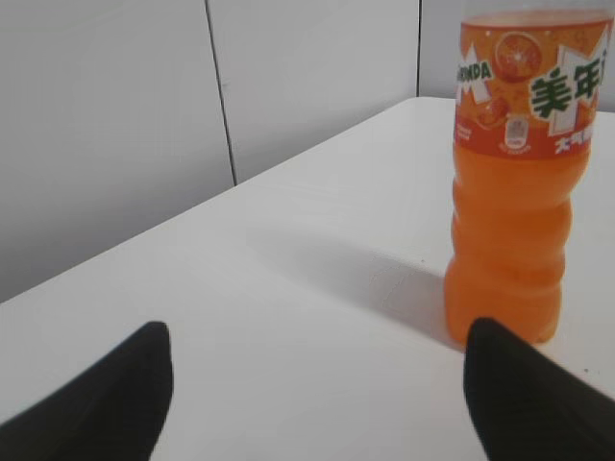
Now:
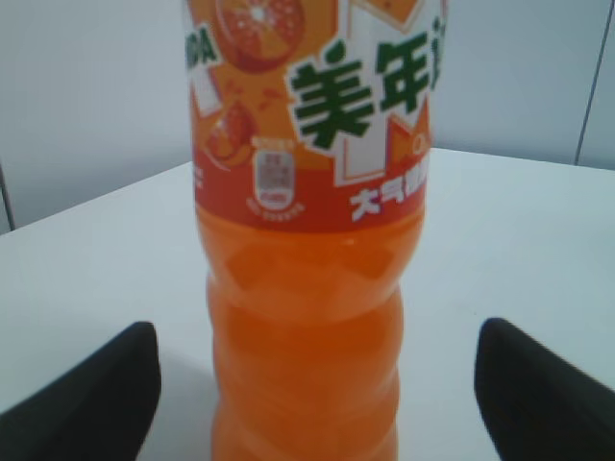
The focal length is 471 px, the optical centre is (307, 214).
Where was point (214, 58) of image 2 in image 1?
[490, 76]
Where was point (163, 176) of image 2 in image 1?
[336, 142]
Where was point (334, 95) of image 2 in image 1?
[552, 92]
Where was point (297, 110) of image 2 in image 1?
[533, 100]
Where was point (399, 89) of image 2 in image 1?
[584, 87]
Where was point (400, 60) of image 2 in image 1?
[585, 73]
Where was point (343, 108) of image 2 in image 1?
[556, 97]
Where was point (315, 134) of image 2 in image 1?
[541, 111]
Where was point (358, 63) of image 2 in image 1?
[565, 76]
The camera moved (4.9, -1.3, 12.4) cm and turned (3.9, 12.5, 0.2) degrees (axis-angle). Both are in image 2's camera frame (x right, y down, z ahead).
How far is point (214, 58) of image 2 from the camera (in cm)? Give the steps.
Match in image 1: (490, 76)
Lens distortion: small
Without the rotation = (490, 76) rotated by (-3.9, -12.5, -0.2) degrees = (377, 117)
Parallax in x = 377 - 214 = 163 px
Pixels from centre = 377 - 307 = 70 px
Depth = (focal length * move right - pixels from centre * move ahead) / parallax = (471 * 4.9 - 70 * 12.4) / 163 = (2307.9 - 868) / 163 = 1439.9 / 163 = 8.8 cm
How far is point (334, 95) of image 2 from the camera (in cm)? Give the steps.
Match in image 1: (552, 92)
Lens distortion: small
Without the rotation = (552, 92) rotated by (-3.9, -12.5, -0.2) degrees = (430, 134)
Parallax in x = 430 - 334 = 96 px
Pixels from centre = 430 - 307 = 123 px
Depth = (focal length * move right - pixels from centre * move ahead) / parallax = (471 * 4.9 - 123 * 12.4) / 96 = (2307.9 - 1525.2) / 96 = 782.7 / 96 = 8.2 cm
